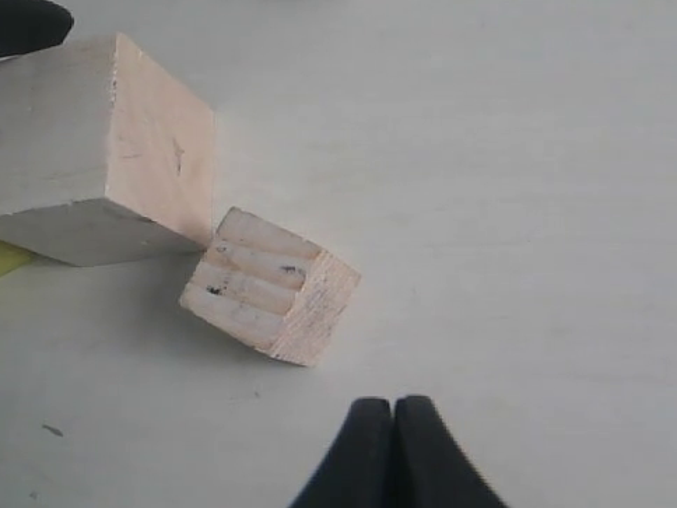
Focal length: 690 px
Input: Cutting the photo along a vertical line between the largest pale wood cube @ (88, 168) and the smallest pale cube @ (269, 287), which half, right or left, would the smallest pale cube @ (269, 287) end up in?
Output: right
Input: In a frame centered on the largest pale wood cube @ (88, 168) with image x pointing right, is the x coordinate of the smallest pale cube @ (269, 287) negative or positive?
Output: positive
